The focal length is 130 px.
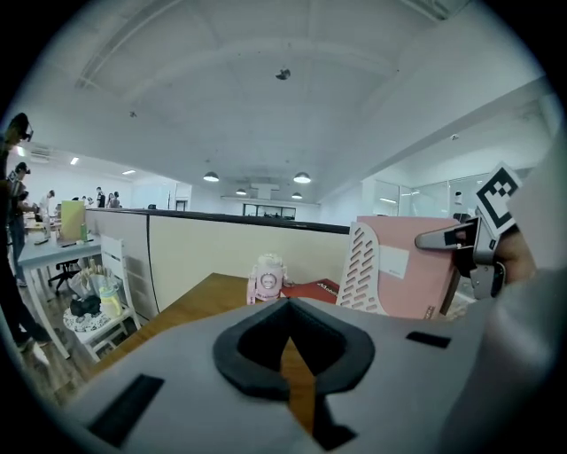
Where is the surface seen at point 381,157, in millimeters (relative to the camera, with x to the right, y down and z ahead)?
(1650, -1236, 1845)

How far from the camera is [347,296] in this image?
1.081 feet

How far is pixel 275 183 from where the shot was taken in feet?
21.697

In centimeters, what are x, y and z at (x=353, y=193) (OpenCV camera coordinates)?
(200.1, -105.0, 363.4)

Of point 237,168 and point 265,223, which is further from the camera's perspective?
point 237,168

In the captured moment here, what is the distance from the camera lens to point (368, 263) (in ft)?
0.952

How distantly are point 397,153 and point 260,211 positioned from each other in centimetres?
681.1

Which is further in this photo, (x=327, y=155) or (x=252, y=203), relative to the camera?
(x=252, y=203)

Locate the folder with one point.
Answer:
(416, 277)

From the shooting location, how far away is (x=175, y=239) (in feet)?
1.937

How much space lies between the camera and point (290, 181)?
6.656 m

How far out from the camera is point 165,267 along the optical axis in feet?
1.997

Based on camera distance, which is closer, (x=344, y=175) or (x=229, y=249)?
(x=229, y=249)

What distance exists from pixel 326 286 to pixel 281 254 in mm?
241

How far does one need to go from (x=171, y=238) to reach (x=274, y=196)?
676.0cm

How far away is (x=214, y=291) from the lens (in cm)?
45.0

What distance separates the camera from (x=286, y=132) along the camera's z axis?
3253mm

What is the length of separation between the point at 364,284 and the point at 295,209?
7450 mm
